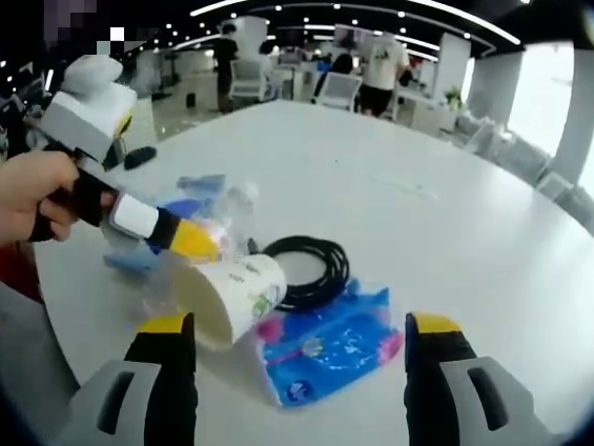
### From the camera, how far is pixel (245,158), in m? Reply in plain English.
From where the picture was taken, pixel (245,158) is about 0.468 meters away.

### How far are pixel (127,279) and pixel (245,158) from each other, in m? Reply in plain English.
The distance separating pixel (127,279) and pixel (245,158) is roughly 0.346 meters.

### Compared with pixel (245,71), is pixel (383,338) closer to the camera?
Yes

### Is pixel (306,313) more in the foreground than pixel (321,32)?
Yes

### Find the distance between pixel (322,156) and pixel (321,32). I need it in m. Reply in plain English.
The vector from pixel (322,156) to pixel (321,32) has a length of 5.079 meters.

### What's the camera's distance to pixel (322,156), in m? Reply in plain English.
The distance from the camera to pixel (322,156) is 0.496 meters.

